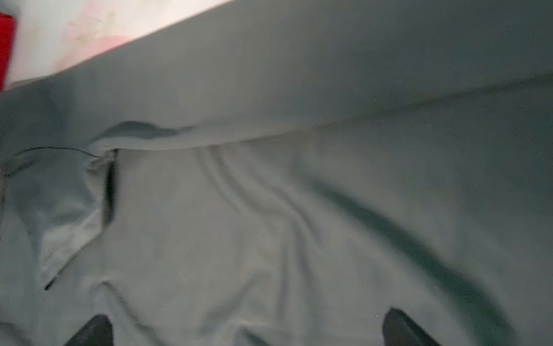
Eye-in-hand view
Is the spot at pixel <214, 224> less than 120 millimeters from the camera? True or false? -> False.
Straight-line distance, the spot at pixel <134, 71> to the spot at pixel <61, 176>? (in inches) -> 4.7 inches.
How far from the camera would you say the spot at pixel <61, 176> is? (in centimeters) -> 27.9 centimeters.
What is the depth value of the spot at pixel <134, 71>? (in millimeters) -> 273 millimeters.
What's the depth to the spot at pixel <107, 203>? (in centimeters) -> 26.6 centimeters.
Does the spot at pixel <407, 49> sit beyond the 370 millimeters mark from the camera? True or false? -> False.
